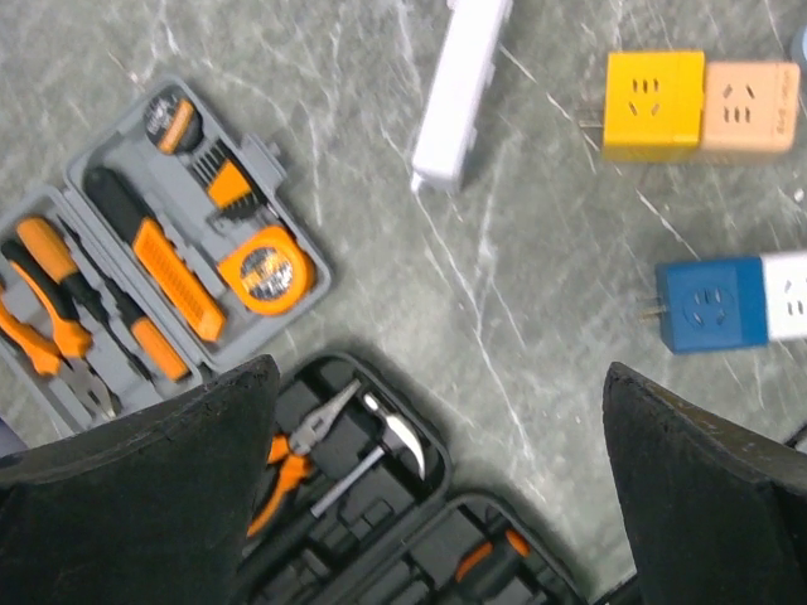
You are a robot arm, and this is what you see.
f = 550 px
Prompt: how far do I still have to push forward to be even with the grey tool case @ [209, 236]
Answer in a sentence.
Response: Only counting the approach direction, the grey tool case @ [209, 236] is forward of the fingertip plane by 22.0 cm.

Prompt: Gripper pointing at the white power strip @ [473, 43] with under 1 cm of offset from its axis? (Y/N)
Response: N

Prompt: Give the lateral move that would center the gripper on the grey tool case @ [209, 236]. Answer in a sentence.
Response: The left/right gap between the gripper fingers and the grey tool case @ [209, 236] measures 18.9 cm left.

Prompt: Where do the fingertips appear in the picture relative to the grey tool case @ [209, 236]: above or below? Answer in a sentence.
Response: The fingertips appear below the grey tool case @ [209, 236] in the picture.

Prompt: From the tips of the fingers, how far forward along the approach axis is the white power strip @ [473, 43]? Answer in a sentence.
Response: In the pointing direction, the distance still to close between the jaws and the white power strip @ [473, 43] is 25.3 cm.

